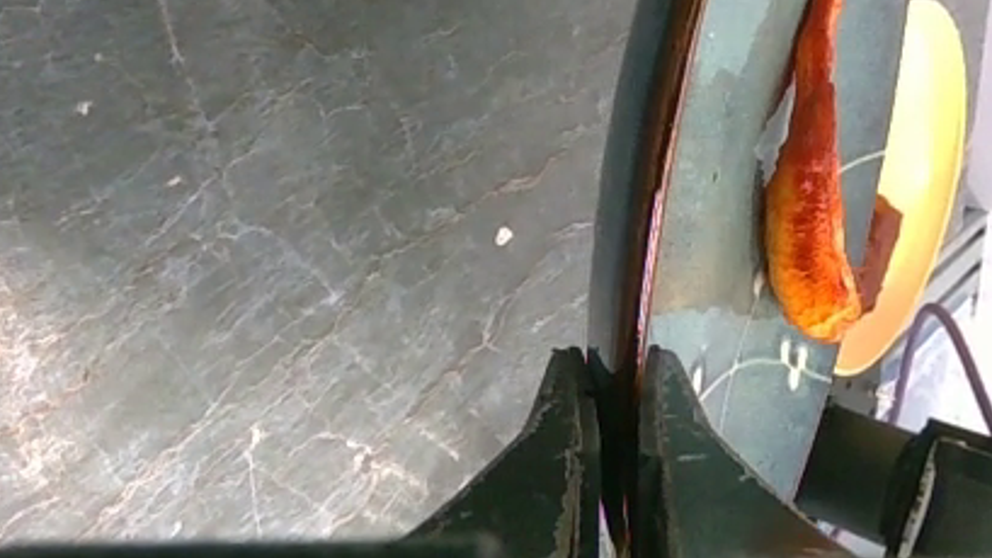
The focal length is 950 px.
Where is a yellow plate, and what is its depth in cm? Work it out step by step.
Position in the image: (927, 127)
Edge pixels: (880, 358), (949, 16)
Apparent size = √((949 − 880)² + (358 − 16)²) = 349 px
Physical size ≈ 19.2 cm
Distance from the camera = focal length × physical size / apparent size = 950 × 19.2 / 349 = 52.3 cm
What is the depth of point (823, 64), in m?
0.211
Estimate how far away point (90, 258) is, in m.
0.206
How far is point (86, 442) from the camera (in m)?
0.214
